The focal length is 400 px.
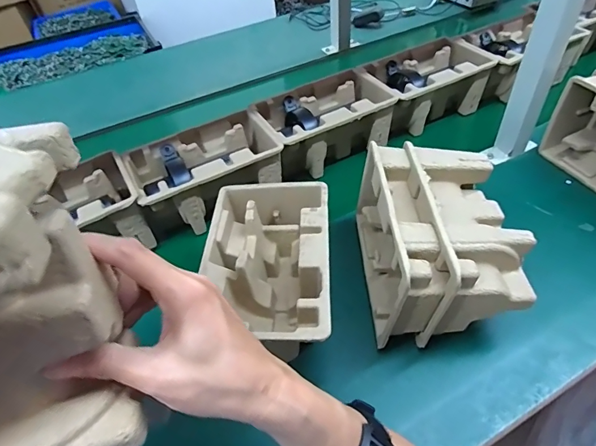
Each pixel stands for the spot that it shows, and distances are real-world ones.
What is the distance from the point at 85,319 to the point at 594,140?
0.750 m

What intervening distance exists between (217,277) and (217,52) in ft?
2.834

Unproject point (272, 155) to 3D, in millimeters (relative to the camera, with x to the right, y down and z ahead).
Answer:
(-38, -100, 595)

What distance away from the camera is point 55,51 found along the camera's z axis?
1550 mm

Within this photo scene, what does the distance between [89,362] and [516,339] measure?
45.6 cm

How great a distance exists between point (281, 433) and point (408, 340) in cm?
27.7

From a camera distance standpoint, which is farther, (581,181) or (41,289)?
(581,181)

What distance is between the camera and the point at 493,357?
461 millimetres

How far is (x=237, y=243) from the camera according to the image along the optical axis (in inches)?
19.88

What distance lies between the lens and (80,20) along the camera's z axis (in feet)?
6.601

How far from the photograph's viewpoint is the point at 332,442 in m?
0.249

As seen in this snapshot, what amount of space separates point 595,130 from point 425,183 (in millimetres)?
391

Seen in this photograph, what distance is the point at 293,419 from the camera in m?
0.232

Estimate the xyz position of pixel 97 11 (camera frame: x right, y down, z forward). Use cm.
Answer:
(-104.3, -110.2, 207.6)

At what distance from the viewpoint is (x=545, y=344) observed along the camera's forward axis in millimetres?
466

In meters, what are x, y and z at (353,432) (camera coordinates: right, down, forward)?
(0.035, 0.134, 0.255)

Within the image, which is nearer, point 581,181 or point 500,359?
point 500,359

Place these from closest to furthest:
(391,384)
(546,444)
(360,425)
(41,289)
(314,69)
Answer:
(41,289)
(360,425)
(391,384)
(546,444)
(314,69)

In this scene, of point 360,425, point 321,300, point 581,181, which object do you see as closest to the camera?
point 360,425

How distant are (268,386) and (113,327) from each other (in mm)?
94

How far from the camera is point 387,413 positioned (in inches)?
17.10

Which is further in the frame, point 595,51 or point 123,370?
point 595,51

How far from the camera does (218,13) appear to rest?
1853mm
